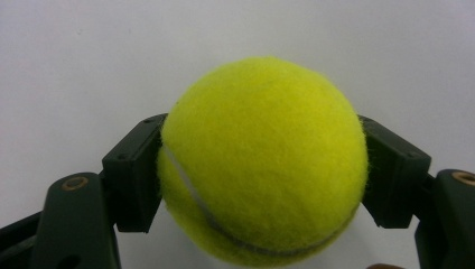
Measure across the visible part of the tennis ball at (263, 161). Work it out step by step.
True size ≈ 6.4 cm
Endpoints: (158, 161), (366, 161)
Apparent size = 366 - 158 = 208 px
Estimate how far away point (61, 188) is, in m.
0.066
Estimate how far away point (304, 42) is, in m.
0.132
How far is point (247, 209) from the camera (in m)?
0.062
